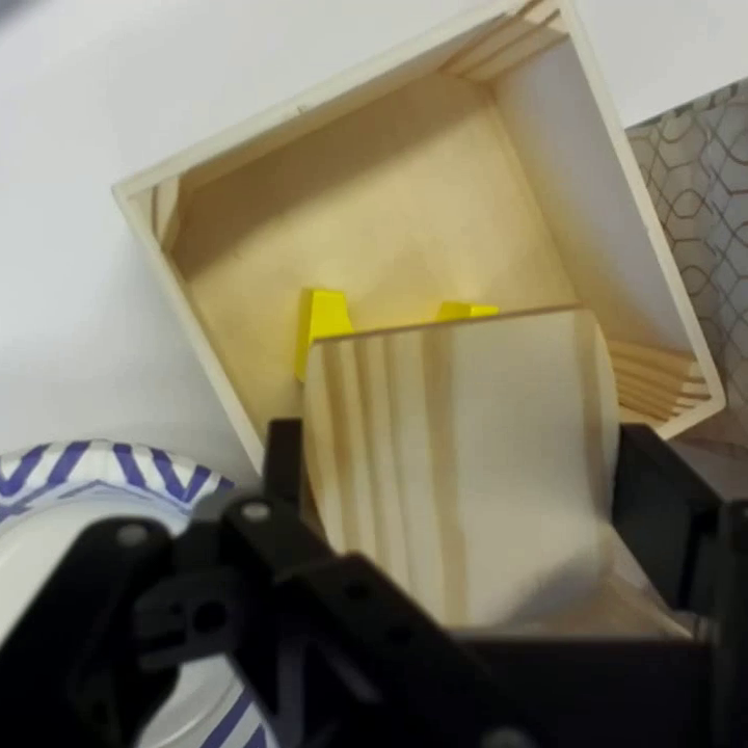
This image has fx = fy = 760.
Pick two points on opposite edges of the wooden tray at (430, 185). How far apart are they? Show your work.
Physical size ~ 13.0 cm
Opposite edges: (219, 394), (643, 189)
Size in the image = sqrt((643 - 219)**2 + (394 - 189)**2) = 471 px
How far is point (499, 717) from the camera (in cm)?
7.3
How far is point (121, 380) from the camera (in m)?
0.252
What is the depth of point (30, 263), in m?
0.243
